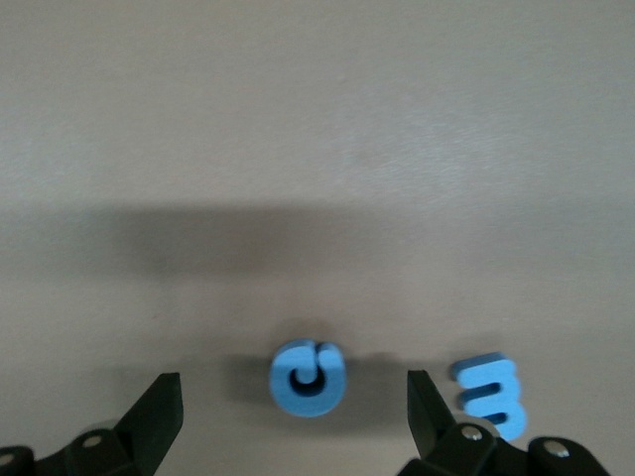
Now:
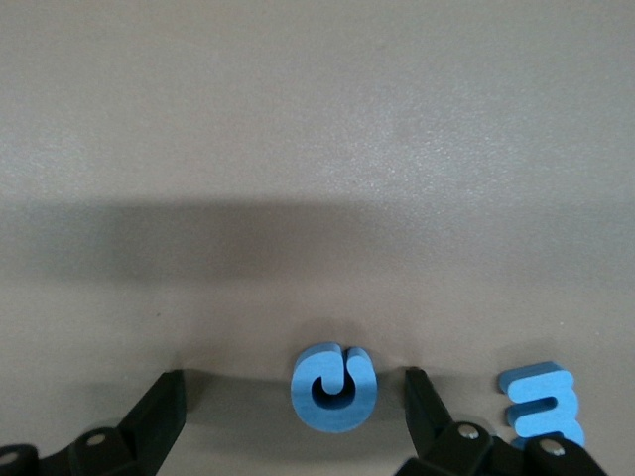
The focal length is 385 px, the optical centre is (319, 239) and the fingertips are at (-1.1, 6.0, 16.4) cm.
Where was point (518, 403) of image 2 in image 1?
[468, 388]
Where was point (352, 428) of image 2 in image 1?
[324, 413]
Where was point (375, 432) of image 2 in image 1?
[346, 416]
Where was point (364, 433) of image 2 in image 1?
[336, 417]
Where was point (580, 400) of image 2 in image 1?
[522, 384]
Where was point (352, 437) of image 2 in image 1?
[326, 421]
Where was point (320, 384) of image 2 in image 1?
[295, 375]
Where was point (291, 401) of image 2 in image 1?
[271, 390]
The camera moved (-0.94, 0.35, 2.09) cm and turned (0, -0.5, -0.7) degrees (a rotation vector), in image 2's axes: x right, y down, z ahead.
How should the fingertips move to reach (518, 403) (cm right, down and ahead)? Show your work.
Match in image 1: (468, 388)
Lens distortion: small
With the camera's turn undone = (468, 388) rotated by (0, 0.5, 0.7) degrees = (470, 390)
Disparity in x = 470 - 518 = -48 px
Pixels from centre = 470 - 319 = 151 px
Depth = (focal length * move right - pixels from centre * move ahead) / disparity = (385 * (-0.94) - 151 * 2.09) / (-48) = (-361.9 - 315.59) / (-48) = -677.49 / (-48) = 14.1 cm
Right of the camera = (x - centre x) * depth / focal length = (518 - 319) * 14.1 / 385 = 7.3 cm
Down from the camera = (y - centre y) * depth / focal length = (403 - 239) * 14.1 / 385 = 6.0 cm
From the fingertips = (right, down, depth) - fingertips = (7.3, 6.0, 14.1) - (-1.1, 6.0, 16.4) = (8.4, 0.0, -2.3) cm
Would closing now pinch that exact spot? no
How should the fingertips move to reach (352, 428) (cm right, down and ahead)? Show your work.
Match in image 1: (324, 413)
Lens distortion: small
With the camera's turn undone = (324, 413) rotated by (0, 0.5, 0.7) degrees = (325, 413)
Disparity in x = 325 - 352 = -27 px
Pixels from centre = 325 - 319 = 6 px
Depth = (focal length * move right - pixels from centre * move ahead) / disparity = (385 * (-0.94) - 6 * 2.09) / (-27) = (-361.9 - 12.54) / (-27) = -374.44 / (-27) = 13.9 cm
Right of the camera = (x - centre x) * depth / focal length = (352 - 319) * 13.9 / 385 = 1.2 cm
Down from the camera = (y - centre y) * depth / focal length = (428 - 239) * 13.9 / 385 = 6.8 cm
From the fingertips = (right, down, depth) - fingertips = (1.2, 6.8, 13.9) - (-1.1, 6.0, 16.4) = (2.3, 0.8, -2.5) cm
Would closing now pinch that exact spot? maybe
